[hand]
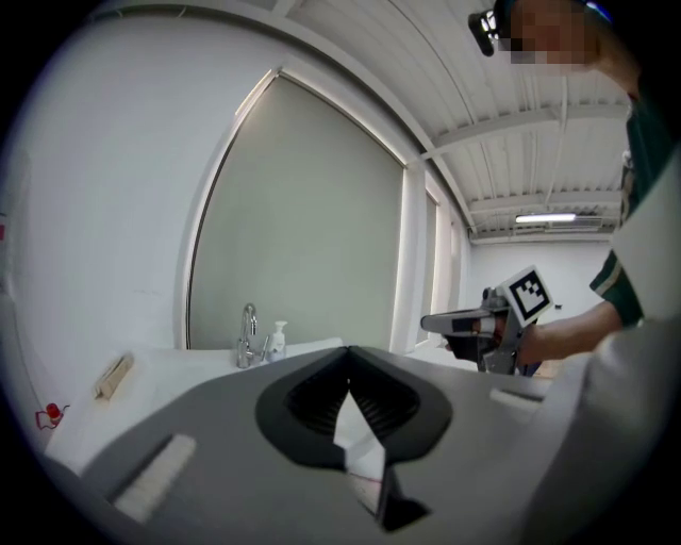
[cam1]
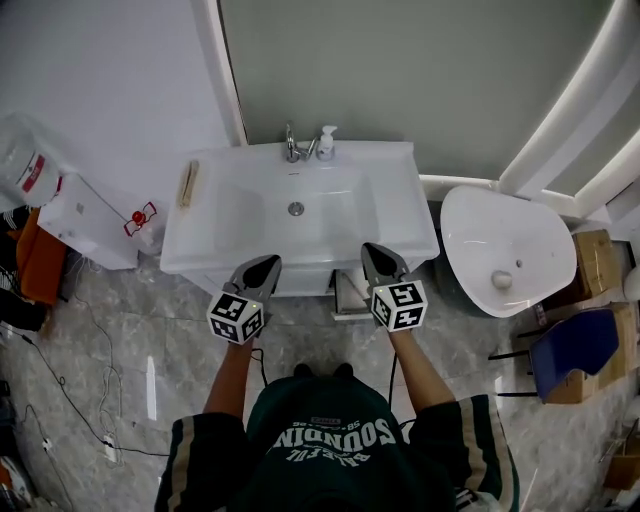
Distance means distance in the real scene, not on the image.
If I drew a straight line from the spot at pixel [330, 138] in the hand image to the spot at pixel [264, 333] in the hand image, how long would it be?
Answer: About 51.4 inches
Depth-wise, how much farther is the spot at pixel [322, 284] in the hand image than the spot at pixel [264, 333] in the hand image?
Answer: About 8.8 inches
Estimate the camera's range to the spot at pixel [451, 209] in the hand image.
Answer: About 86.4 inches
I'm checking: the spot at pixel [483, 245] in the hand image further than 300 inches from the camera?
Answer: No
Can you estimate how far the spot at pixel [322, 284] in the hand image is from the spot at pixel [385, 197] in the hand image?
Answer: About 38.9 inches
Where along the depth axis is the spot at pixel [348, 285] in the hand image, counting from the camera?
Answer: About 42.3 inches
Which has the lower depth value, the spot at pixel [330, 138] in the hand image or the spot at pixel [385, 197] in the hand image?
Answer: The spot at pixel [330, 138] in the hand image
